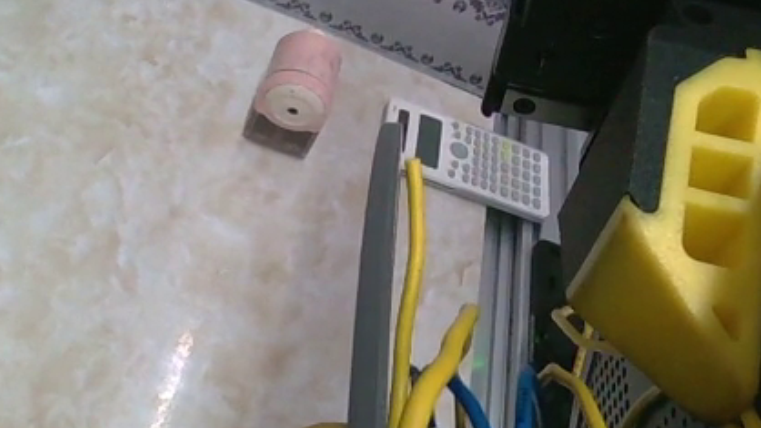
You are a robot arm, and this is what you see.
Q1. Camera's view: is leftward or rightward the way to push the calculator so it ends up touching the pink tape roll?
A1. leftward

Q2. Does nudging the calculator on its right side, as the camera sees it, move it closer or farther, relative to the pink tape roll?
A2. closer

